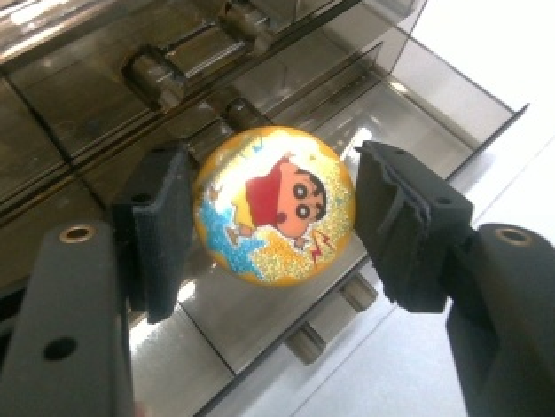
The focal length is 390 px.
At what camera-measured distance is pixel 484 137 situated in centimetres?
19.0

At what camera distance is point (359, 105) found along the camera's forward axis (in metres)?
0.19

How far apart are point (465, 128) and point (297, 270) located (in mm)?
143

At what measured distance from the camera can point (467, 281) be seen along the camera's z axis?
0.234 feet

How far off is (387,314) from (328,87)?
10.3 centimetres

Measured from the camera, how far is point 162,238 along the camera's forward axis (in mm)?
73

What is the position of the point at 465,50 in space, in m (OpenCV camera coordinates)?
(0.101, -0.086, 0.215)

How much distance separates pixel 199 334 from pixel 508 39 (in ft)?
0.74

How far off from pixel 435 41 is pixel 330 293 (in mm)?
165

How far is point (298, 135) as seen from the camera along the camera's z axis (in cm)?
9.8

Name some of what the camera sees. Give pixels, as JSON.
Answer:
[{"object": "smoky clear plastic organizer box", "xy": [32, 155]}]

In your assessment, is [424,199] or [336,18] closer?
[424,199]

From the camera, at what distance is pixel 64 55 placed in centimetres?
6.6

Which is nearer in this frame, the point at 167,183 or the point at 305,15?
the point at 167,183

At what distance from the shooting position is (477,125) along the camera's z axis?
0.19 metres

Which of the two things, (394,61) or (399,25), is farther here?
(394,61)

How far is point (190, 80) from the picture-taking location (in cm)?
8.1

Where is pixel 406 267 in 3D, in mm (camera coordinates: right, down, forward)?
(26, 12, 79)
